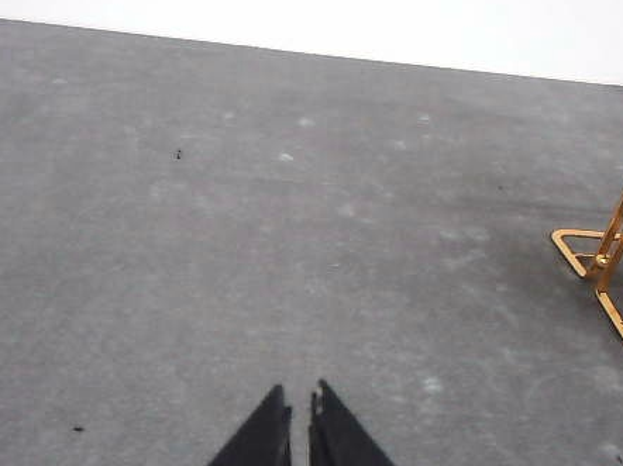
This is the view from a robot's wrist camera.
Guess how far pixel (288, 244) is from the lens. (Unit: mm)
377mm.
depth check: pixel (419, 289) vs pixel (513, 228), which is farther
Pixel (513, 228).
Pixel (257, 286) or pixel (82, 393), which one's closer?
Pixel (82, 393).
